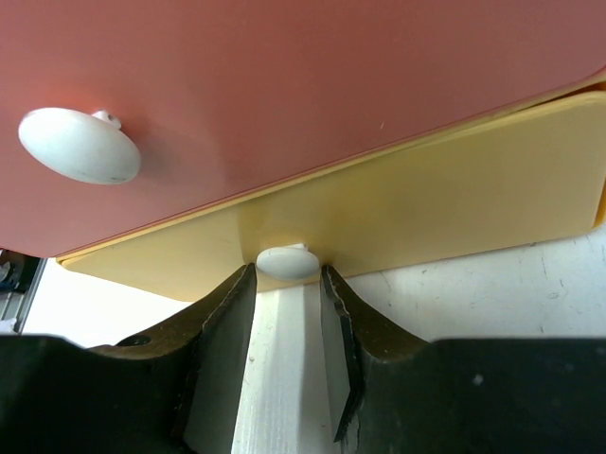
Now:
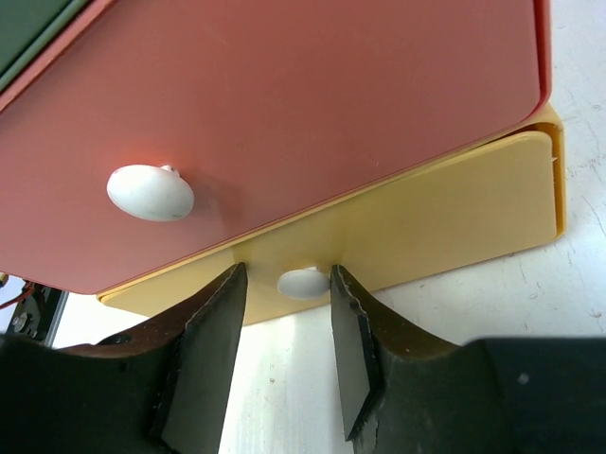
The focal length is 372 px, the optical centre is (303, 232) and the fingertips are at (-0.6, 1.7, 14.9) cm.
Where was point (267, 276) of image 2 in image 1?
[246, 250]
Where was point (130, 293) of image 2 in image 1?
[93, 259]
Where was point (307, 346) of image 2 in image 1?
[290, 326]
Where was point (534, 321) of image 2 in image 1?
[552, 324]
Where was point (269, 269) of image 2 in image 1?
[248, 242]
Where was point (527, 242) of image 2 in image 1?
[556, 232]
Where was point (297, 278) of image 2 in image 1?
[281, 257]
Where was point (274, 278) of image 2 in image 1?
[254, 253]
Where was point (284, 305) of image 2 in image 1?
[267, 281]
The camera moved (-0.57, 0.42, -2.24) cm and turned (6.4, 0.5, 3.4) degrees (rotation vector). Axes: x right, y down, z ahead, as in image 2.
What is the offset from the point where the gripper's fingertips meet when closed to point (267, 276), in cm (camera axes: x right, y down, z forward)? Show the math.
Same point in image 1: (246, 250)
Lens distortion: small
Corrected for the turn = (246, 250) rotated by (-6.4, -0.5, -3.4) degrees = (244, 296)
Shift in x = 244 - 267 = -23 px
Pixels from centre = 244 - 303 = -59 px
Depth = (focal length · move right - pixels from centre · move ahead) / shift = (372 · (-0.57) - (-59) · (-2.24)) / (-23) = (-212.04 - 132.16) / (-23) = -344.2 / (-23) = 15.0 cm
Right of the camera = (x - centre x) · depth / focal length = (267 - 303) · 15.0 / 372 = -1.5 cm
Down from the camera = (y - centre y) · depth / focal length = (276 - 232) · 15.0 / 372 = 1.8 cm
Offset = (right, down, depth) - fingertips = (-1.5, 1.8, 15.0) - (-0.6, 1.7, 14.9) = (-0.9, 0.1, 0.1) cm
Would closing now pinch that exact spot? yes
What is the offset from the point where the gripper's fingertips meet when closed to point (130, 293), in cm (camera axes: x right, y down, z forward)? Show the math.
Same point in image 1: (93, 259)
Lens distortion: small
Corrected for the turn = (93, 259) rotated by (-6.4, -0.5, -3.4) degrees = (88, 314)
Shift in x = 88 - 130 = -42 px
Pixels from centre = 88 - 303 = -215 px
Depth = (focal length · move right - pixels from centre · move ahead) / shift = (372 · (-0.57) - (-215) · (-2.24)) / (-42) = (-212.04 - 481.6) / (-42) = -693.64 / (-42) = 16.5 cm
Right of the camera = (x - centre x) · depth / focal length = (130 - 303) · 16.5 / 372 = -7.7 cm
Down from the camera = (y - centre y) · depth / focal length = (293 - 232) · 16.5 / 372 = 2.7 cm
Offset = (right, down, depth) - fingertips = (-7.7, 2.7, 16.5) - (-0.6, 1.7, 14.9) = (-7.1, 1.0, 1.6) cm
Would closing now pinch that exact spot? no
